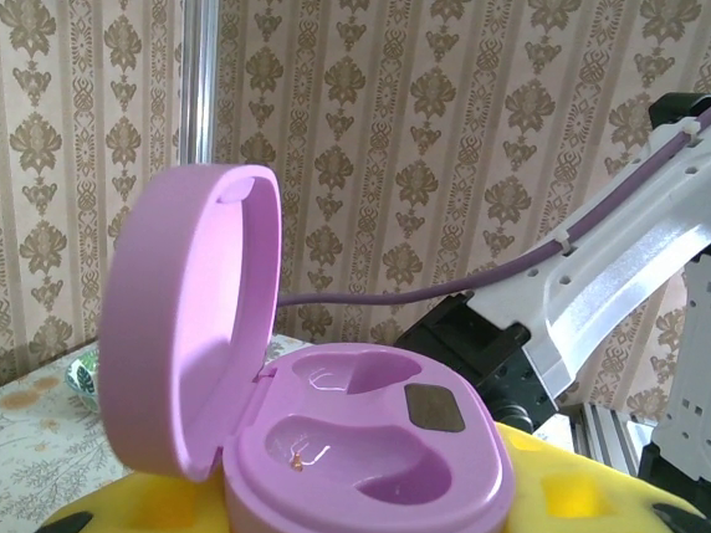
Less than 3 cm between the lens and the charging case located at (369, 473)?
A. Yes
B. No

B

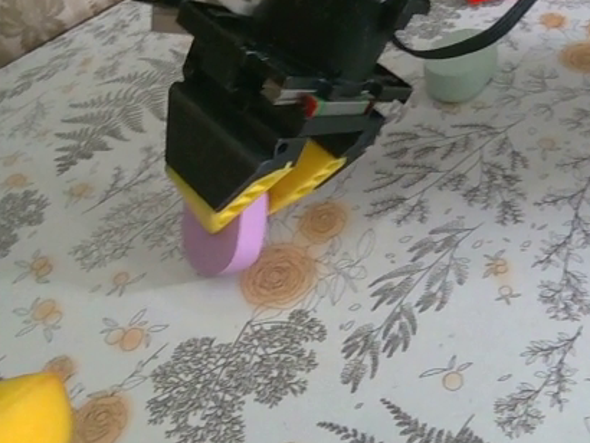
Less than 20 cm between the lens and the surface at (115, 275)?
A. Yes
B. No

B

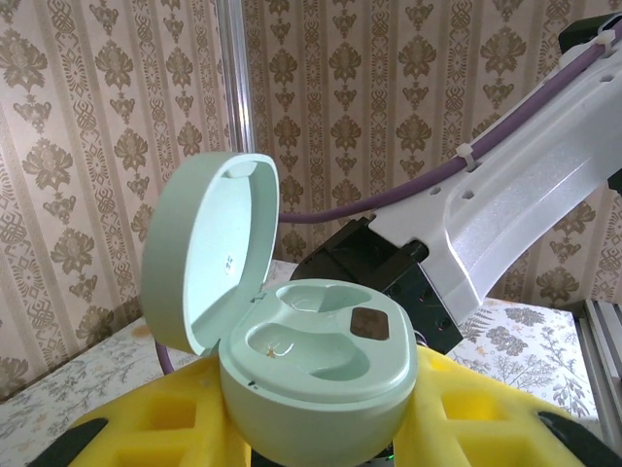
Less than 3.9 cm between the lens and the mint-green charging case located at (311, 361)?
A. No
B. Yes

A

